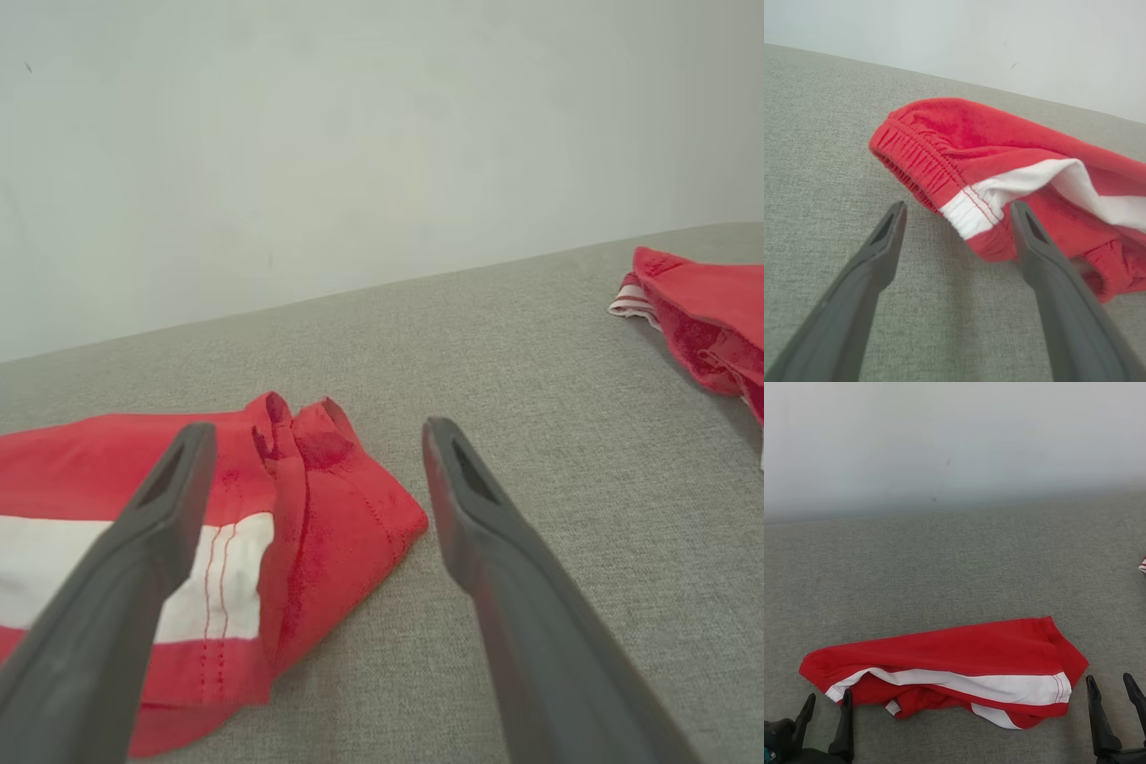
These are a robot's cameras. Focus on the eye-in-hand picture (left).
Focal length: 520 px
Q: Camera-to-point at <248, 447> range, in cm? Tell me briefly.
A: The point at <248, 447> sits about 17.7 cm away.
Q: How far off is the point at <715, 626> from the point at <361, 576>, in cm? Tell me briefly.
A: That's roughly 11.4 cm.
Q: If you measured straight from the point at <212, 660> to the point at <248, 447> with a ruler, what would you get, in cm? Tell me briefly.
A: Around 6.9 cm, point to point.
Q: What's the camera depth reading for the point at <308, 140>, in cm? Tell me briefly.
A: It's about 57.8 cm away.
